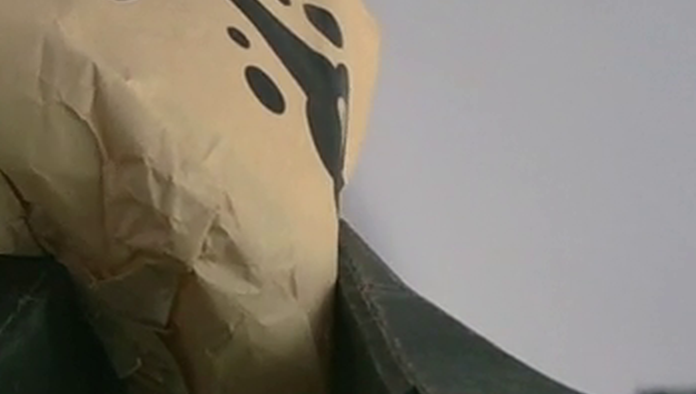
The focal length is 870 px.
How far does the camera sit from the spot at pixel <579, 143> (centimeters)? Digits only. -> 40.6
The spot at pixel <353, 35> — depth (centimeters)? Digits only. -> 14.4
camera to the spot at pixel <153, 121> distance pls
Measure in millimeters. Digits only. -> 91
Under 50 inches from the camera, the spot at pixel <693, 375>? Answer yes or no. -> Yes
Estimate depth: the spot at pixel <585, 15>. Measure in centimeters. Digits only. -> 35.9
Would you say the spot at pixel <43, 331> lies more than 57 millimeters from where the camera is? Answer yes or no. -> Yes
